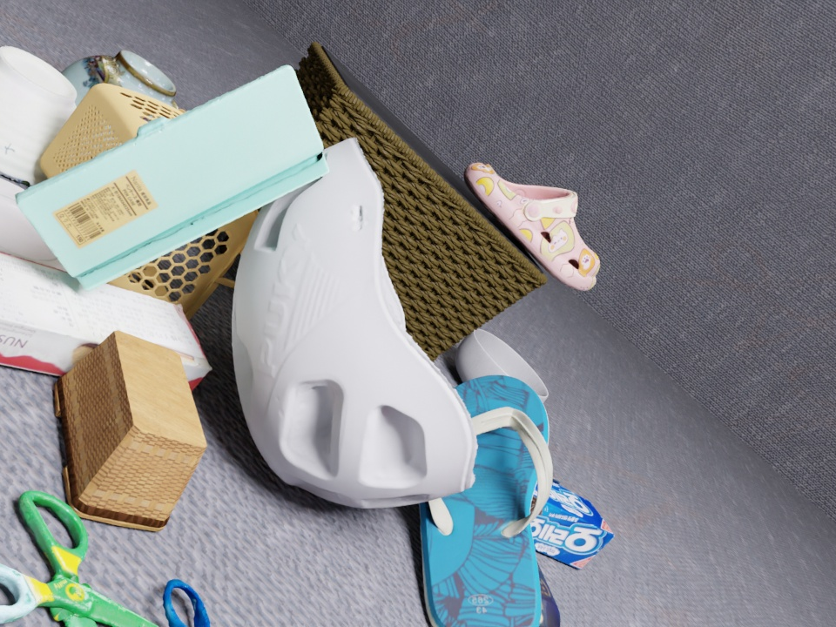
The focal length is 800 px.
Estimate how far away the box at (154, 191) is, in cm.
53.2
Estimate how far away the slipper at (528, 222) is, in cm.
88.7
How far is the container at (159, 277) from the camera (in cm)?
69.6
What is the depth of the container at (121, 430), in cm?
48.4
